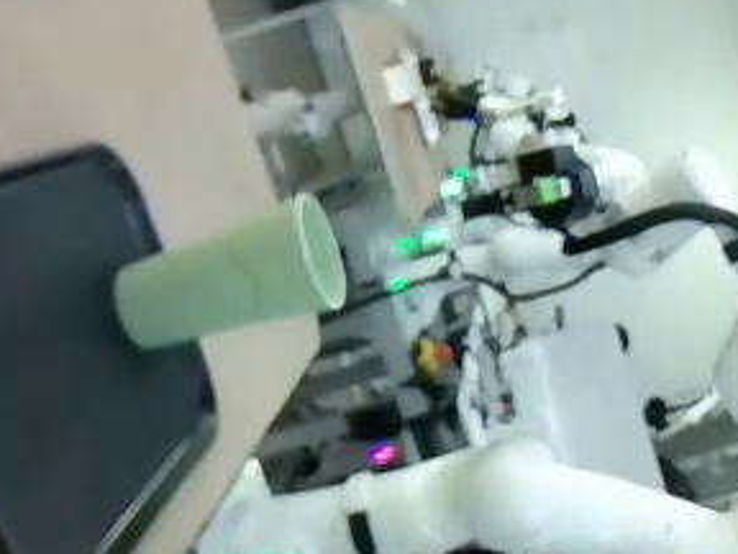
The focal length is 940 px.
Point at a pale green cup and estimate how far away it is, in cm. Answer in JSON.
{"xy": [278, 268], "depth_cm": 65.0}
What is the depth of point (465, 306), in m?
2.944
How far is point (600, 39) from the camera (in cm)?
503.8
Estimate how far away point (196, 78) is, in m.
0.997
